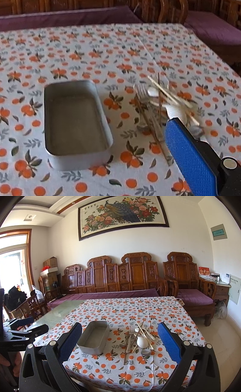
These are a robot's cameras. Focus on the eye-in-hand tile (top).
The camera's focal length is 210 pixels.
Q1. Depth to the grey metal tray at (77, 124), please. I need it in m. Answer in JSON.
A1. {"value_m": 0.452}

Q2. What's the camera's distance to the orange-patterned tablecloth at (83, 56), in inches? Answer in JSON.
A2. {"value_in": 26.4}

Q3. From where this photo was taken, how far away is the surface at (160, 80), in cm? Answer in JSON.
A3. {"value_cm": 60.6}

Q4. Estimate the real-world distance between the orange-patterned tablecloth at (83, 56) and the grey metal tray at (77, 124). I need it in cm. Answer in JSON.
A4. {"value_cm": 29.6}

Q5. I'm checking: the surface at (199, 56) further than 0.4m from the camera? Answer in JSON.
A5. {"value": true}

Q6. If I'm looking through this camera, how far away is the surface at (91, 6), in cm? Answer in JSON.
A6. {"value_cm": 140.9}

